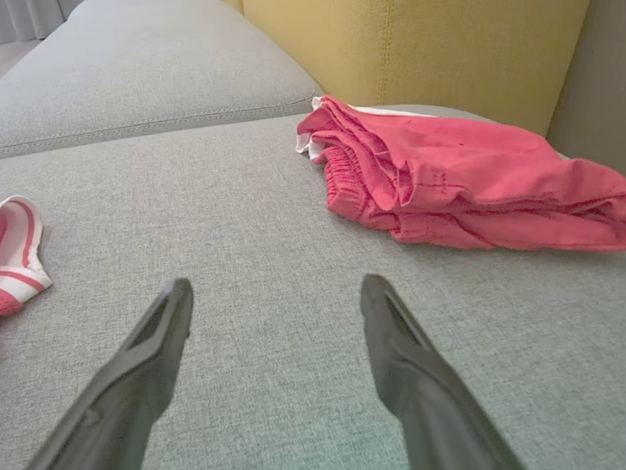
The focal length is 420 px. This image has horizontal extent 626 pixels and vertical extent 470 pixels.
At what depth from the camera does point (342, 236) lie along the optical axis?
0.788 feet

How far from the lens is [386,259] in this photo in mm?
227

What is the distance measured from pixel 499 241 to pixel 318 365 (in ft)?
0.395

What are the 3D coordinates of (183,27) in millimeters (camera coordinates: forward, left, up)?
(863, 267, 427)

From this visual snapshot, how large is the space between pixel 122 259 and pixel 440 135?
0.223 m

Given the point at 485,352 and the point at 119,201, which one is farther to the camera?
the point at 119,201

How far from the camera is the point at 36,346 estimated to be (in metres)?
0.171

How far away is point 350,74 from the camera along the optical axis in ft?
1.988

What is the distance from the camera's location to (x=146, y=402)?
0.074 meters

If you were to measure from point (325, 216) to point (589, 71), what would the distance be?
54.4cm

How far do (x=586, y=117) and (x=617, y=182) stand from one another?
0.480 metres

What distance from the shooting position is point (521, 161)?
0.870 ft

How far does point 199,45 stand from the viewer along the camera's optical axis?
0.725 meters

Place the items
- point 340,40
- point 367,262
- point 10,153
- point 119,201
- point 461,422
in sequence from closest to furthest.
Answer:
point 461,422
point 367,262
point 119,201
point 10,153
point 340,40

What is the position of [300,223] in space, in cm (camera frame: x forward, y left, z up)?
(25.0, 0.8, 0.7)

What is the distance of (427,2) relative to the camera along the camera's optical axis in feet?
1.684

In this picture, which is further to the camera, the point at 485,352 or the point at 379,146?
the point at 379,146

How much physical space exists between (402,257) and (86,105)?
50.0cm

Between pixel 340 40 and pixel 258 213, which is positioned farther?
pixel 340 40

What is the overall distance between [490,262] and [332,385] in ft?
0.377

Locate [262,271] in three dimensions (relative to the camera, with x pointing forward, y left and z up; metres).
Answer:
(0.215, 0.026, -0.019)

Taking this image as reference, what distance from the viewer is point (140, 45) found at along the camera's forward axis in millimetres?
728

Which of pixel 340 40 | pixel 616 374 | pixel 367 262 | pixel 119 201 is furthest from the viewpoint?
pixel 340 40
